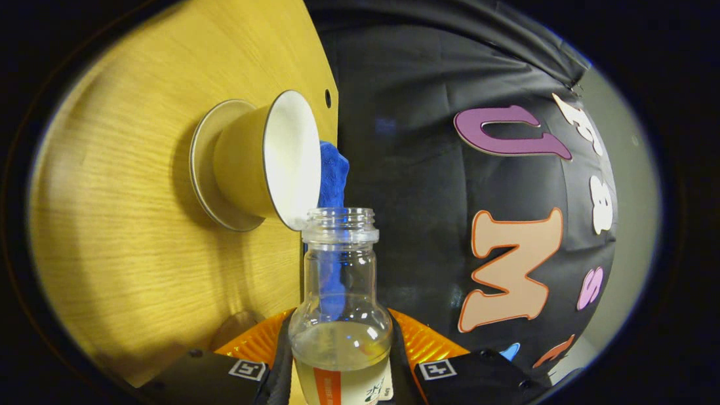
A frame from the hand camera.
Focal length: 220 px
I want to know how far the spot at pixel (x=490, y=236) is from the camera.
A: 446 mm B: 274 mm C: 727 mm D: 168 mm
A
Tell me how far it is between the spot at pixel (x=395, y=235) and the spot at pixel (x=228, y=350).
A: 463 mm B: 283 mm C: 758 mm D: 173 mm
A
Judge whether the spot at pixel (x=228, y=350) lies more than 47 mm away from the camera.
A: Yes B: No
A
